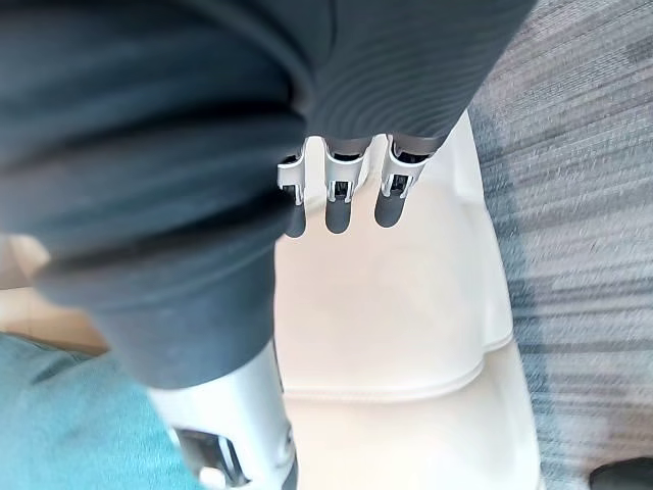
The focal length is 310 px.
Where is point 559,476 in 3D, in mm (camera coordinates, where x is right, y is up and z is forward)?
(399, -362, 500)

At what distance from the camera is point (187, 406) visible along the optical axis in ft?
0.211

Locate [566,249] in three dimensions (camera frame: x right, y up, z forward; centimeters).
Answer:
(38.1, 1.3, 47.1)

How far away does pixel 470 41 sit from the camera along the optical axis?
0.061 metres

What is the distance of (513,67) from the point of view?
1.619ft

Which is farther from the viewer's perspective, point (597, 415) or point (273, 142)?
point (597, 415)

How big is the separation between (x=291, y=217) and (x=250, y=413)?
4.5 cm

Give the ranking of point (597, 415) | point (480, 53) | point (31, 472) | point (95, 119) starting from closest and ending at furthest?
point (95, 119) < point (480, 53) < point (31, 472) < point (597, 415)

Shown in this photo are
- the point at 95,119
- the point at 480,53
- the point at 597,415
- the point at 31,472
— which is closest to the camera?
the point at 95,119

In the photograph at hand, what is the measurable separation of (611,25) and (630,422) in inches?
22.54

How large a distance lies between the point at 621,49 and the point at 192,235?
25.13 inches

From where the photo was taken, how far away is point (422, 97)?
0.244ft

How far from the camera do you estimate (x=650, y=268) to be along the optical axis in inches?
16.35

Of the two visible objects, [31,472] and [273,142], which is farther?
[31,472]

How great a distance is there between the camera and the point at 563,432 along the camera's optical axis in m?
0.493

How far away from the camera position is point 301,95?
6.1 cm

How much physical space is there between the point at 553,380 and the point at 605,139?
37.4 cm

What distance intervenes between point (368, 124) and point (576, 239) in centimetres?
53.6

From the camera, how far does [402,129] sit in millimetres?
85

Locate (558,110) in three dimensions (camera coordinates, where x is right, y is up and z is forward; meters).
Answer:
(0.364, 0.223, 0.463)

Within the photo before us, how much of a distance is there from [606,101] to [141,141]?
2.016 feet

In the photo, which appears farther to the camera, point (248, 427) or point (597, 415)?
point (597, 415)

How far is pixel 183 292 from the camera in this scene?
0.055m
